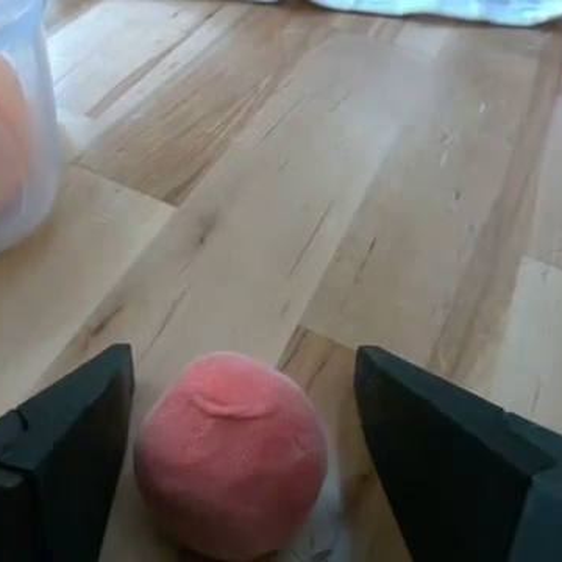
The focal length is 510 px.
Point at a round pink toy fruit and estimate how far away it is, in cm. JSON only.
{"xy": [228, 450], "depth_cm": 7.6}
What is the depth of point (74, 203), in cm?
13.8
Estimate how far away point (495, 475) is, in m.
0.063
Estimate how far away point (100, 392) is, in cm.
8.2
